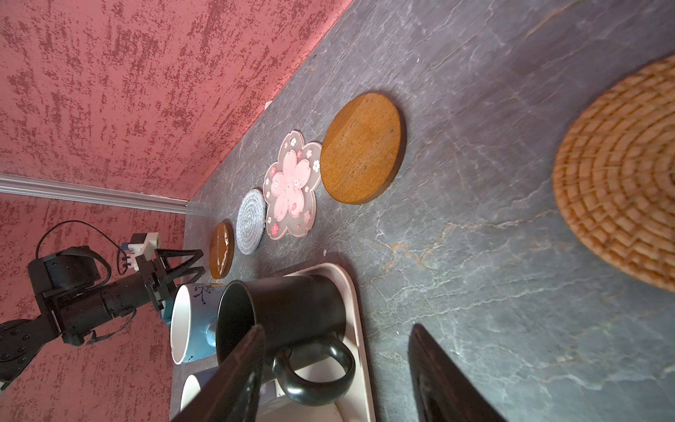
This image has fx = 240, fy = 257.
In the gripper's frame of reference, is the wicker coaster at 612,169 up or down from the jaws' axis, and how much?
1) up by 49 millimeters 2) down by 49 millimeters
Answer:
1
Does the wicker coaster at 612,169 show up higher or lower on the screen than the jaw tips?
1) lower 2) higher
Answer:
2
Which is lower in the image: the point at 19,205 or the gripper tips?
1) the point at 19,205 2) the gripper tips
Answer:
2
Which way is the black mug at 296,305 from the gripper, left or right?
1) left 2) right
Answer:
1
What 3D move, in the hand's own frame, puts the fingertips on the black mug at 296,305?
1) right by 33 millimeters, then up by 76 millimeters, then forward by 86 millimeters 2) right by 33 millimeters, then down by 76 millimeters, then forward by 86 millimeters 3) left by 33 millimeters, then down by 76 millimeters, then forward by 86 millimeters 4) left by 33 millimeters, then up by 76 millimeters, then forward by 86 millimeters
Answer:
3
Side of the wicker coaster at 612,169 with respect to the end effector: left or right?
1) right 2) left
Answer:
1
